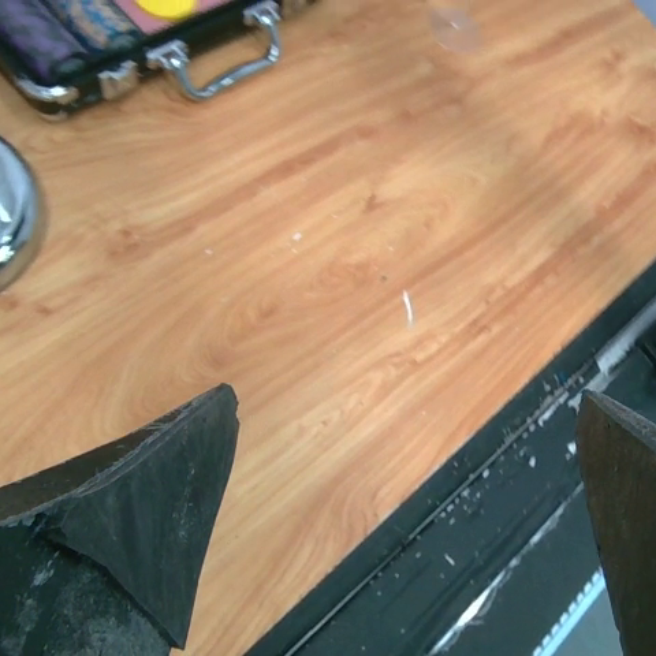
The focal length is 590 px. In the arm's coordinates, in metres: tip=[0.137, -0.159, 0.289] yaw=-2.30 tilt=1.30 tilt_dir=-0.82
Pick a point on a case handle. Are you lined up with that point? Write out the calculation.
Case handle: at (167, 58)
Going straight down, the gripper lands at: (271, 511)
Offset right in the image ≈ -0.118 m
Offset up in the image ≈ 0.327 m
Image right, in the arm's axes = (cos(yaw), sin(yaw)) = (cos(-2.30), sin(-2.30)) = (-0.666, -0.746)
Image up, in the arm's axes = (-sin(yaw), cos(yaw)) = (0.746, -0.666)
Move = offset right × image right + offset up × image up = -0.118 × (-0.666, -0.746) + 0.327 × (0.746, -0.666) = (0.323, -0.130) m
Goal = tip + move = (0.137, -0.159) + (0.323, -0.130) = (0.460, -0.289) m
Length of the move = √(0.323² + (-0.130)²) = 0.348 m
Lined up (within 0.02 m)? 0.348 ≥ 0.02, so no
